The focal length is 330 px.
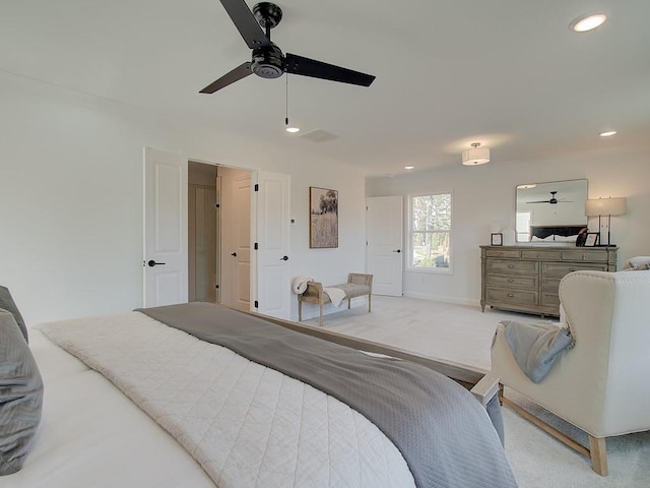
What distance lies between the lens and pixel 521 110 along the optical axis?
3324 mm

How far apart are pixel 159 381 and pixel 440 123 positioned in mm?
3627

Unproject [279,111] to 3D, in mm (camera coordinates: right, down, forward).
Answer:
(-454, -1331, 3328)

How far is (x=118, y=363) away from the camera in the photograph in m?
1.29

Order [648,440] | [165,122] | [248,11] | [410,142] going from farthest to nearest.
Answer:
[410,142]
[165,122]
[648,440]
[248,11]

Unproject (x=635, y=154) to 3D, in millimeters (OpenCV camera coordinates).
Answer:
(4309, -1248, 4602)

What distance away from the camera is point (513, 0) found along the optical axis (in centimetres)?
179

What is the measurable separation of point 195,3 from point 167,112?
182 centimetres

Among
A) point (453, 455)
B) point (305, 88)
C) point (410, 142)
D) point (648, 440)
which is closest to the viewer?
point (453, 455)

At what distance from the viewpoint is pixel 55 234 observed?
2.85m

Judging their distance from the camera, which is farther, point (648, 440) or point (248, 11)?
point (648, 440)

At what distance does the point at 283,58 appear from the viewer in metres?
1.75

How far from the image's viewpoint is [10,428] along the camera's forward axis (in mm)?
783

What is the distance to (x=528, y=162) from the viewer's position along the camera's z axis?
5441 millimetres

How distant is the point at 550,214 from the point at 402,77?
4019mm

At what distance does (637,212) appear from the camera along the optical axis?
456cm

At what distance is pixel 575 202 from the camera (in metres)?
5.02

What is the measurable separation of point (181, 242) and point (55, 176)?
3.93 ft

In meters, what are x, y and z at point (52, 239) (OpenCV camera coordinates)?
(-2.33, -0.04, 2.83)

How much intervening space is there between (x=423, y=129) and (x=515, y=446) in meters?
3.20

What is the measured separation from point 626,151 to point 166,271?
20.3ft

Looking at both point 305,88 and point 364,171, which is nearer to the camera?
point 305,88

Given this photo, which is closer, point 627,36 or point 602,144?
point 627,36
